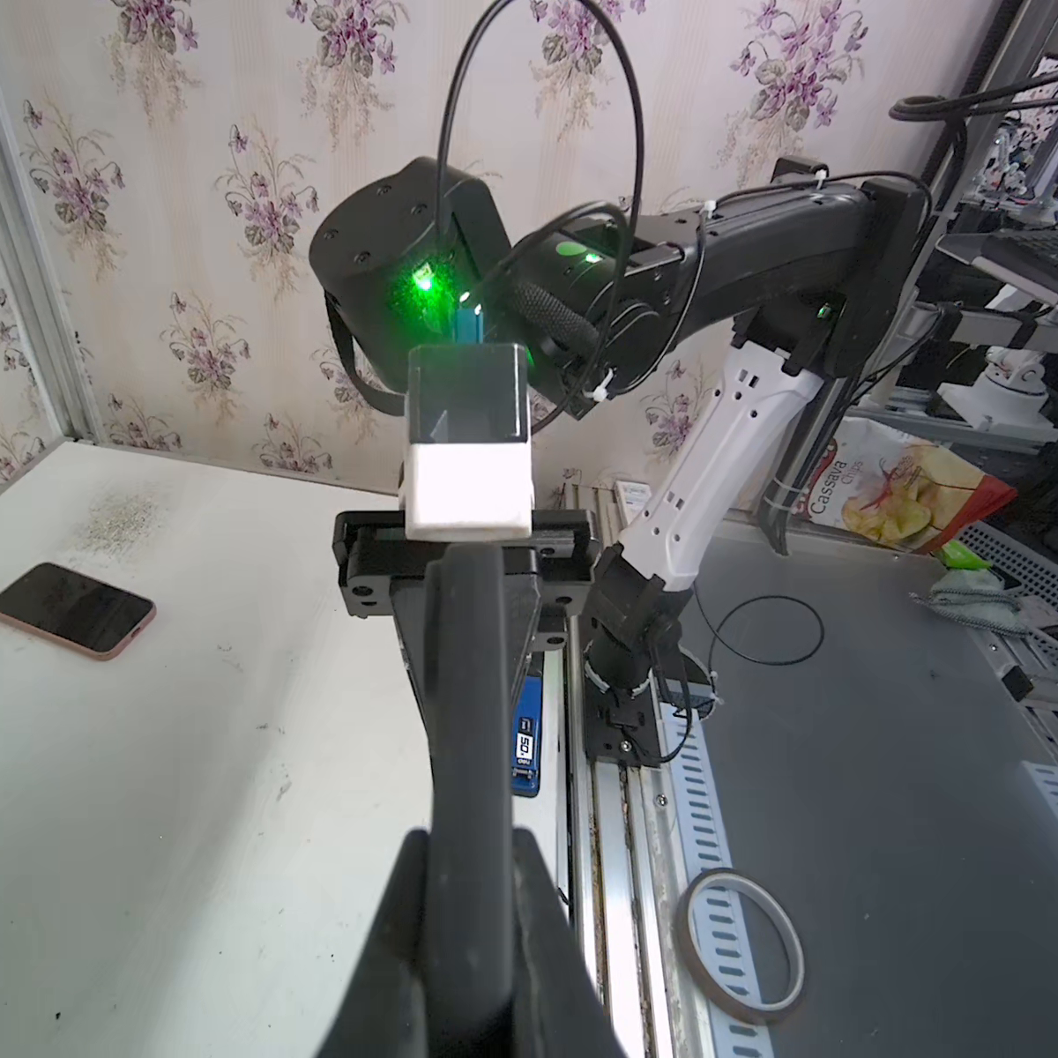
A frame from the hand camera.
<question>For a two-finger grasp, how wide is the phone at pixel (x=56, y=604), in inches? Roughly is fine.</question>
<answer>3</answer>
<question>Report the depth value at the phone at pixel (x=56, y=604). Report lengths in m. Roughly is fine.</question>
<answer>0.62</answer>
